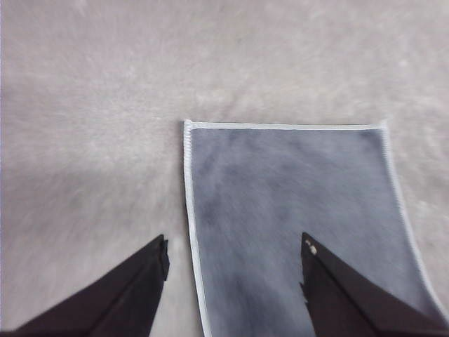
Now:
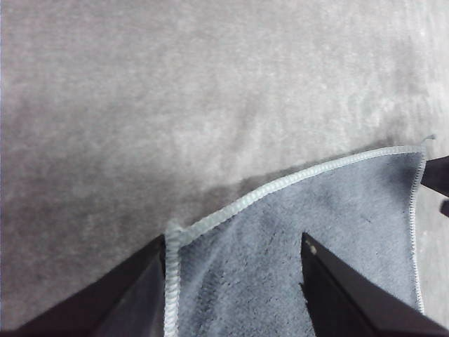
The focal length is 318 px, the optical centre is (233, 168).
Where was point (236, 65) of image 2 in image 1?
[232, 72]
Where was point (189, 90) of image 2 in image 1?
[206, 80]
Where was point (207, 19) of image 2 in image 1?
[217, 54]
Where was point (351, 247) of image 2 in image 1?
[322, 179]
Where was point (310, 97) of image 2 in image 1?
[284, 91]
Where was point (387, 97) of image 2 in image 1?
[361, 99]
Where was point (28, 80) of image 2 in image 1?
[142, 71]
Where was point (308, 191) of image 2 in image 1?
[280, 136]
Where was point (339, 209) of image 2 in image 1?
[309, 154]
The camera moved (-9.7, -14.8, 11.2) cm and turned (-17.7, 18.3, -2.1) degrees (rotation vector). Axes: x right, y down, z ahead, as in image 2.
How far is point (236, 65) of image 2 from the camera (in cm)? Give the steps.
Match in image 1: (232, 72)
Lens distortion: small
With the camera's turn undone = (232, 72) rotated by (17.7, -18.3, 2.1) degrees = (123, -63)
Shift in y = -63 - 65 = -128 px
Pixels from centre = -63 - 168 = -231 px
Depth = (focal length * move down - pixels from centre * move ahead) / shift = (318 * (-14.8) - (-231) * 11.2) / (-128) = (-4706.4 - (-2587.2)) / (-128) = -2119.2 / (-128) = 16.6 cm
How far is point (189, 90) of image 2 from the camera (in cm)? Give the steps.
Match in image 1: (206, 80)
Lens distortion: small
With the camera's turn undone = (206, 80) rotated by (17.7, -18.3, 2.1) degrees = (89, -59)
Shift in y = -59 - 90 = -149 px
Pixels from centre = -59 - 168 = -227 px
Depth = (focal length * move down - pixels from centre * move ahead) / shift = (318 * (-14.8) - (-227) * 11.2) / (-149) = (-4706.4 - (-2542.4)) / (-149) = -2164 / (-149) = 14.5 cm
